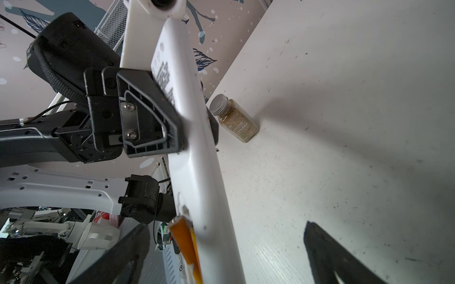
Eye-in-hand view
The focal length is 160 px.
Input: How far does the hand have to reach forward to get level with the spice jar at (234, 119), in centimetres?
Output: About 25.0 centimetres.
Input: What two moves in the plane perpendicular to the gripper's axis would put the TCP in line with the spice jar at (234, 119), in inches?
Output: Right 0.8 inches; down 1.1 inches.
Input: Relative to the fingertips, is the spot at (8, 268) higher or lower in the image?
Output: Lower.
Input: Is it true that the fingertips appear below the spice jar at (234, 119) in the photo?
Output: Yes.
